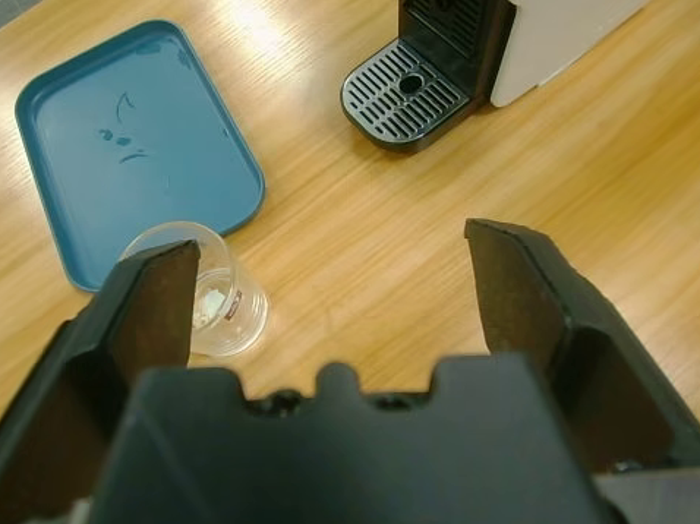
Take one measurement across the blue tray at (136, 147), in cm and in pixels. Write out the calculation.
True span ≈ 17.3 cm
Opposite edges: (40, 191), (226, 109)
Apparent span = √((226 - 40)² + (191 - 109)²) = 203 px
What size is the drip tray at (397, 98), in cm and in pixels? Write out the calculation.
True span ≈ 7.6 cm
Opposite edges: (367, 134), (431, 64)
Apparent span = √((431 - 367)² + (134 - 64)²) = 95 px
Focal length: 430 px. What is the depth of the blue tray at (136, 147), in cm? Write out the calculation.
Distance = focal length × true span / apparent span = 430 × 17.3 / 203 = 36.6 cm
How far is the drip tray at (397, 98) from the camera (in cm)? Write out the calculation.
Distance = focal length × true span / apparent span = 430 × 7.6 / 95 = 34.4 cm
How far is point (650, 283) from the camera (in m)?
0.291
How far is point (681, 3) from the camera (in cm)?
35.8
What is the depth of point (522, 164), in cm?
32.9
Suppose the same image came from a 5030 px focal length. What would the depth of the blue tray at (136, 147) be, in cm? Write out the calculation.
Distance = focal length × true span / apparent span = 5030 × 17.3 / 203 = 428.7 cm
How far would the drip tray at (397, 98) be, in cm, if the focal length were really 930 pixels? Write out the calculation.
Distance = focal length × true span / apparent span = 930 × 7.6 / 95 = 74.4 cm
